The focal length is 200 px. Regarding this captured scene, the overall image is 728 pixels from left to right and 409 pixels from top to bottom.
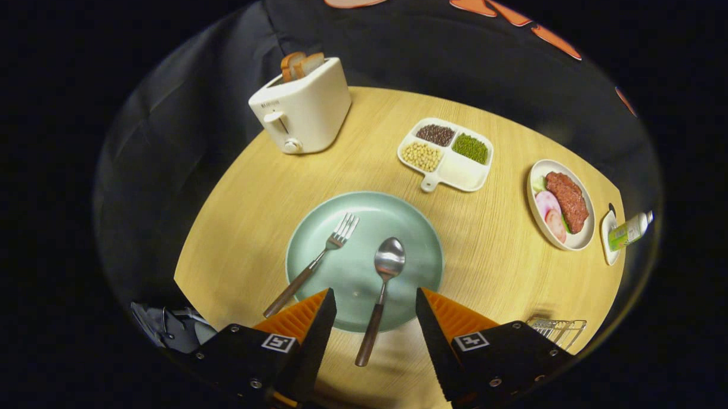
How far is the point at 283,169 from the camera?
0.38m

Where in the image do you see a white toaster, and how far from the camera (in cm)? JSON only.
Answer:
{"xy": [302, 108], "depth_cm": 26.4}

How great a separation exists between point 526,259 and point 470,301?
0.389 feet

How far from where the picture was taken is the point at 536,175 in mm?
261

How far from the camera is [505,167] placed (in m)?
0.30

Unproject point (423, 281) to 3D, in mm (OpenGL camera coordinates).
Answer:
(75, -110, -220)

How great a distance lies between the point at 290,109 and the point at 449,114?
35.8cm

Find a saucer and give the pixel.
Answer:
(610, 255)

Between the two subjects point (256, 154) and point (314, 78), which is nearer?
point (314, 78)

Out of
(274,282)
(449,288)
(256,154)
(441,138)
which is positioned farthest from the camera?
(256,154)

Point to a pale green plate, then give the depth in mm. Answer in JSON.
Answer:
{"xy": [407, 229], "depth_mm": 262}

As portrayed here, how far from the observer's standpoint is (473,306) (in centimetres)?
20.0

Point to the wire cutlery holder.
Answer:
(559, 331)

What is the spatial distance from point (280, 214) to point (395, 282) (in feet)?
0.75

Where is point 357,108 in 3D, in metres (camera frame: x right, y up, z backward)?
(-0.020, 0.291, -0.457)

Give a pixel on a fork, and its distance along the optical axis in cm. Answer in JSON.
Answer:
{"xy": [314, 264], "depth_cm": 24.5}

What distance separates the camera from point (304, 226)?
0.874 ft

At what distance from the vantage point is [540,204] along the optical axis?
0.23 metres

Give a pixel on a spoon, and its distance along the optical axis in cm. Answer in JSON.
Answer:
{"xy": [380, 295], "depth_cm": 21.9}

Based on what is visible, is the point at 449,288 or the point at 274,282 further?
the point at 274,282

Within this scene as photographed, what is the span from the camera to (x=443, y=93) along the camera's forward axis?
0.48 metres

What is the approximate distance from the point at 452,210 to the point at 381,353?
0.874 ft

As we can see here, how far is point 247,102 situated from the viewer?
2.119 feet
